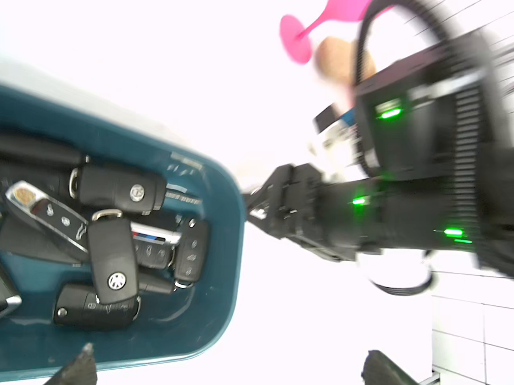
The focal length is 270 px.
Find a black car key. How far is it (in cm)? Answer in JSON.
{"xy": [110, 233], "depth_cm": 20.4}
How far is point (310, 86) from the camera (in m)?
0.44
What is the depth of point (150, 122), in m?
0.28
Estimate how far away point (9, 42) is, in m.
0.21
